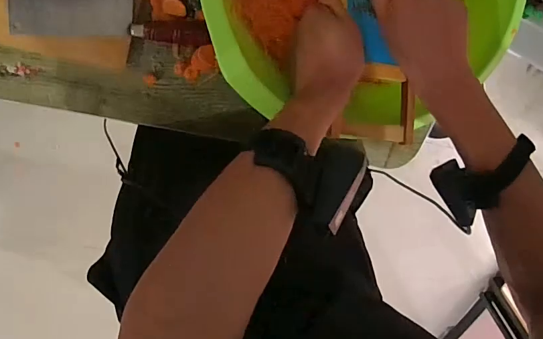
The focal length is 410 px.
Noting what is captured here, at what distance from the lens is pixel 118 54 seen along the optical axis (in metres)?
0.508

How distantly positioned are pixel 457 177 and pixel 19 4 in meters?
0.574

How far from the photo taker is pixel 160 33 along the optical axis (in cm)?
49.3

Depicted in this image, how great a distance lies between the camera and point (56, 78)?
20.86 inches

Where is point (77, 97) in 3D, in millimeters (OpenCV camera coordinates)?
(-285, -105, 553)

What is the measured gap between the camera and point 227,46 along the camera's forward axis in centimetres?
37.3

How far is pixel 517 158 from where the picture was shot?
35.0 cm

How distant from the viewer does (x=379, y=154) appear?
27.76 inches

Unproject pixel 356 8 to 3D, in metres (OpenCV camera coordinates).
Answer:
(0.097, -0.181, 0.434)

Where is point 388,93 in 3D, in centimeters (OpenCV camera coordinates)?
(15.0, -9.6, 50.4)

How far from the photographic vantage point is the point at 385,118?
477mm

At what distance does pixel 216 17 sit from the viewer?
14.14 inches

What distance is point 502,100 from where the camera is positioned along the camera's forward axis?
2067mm
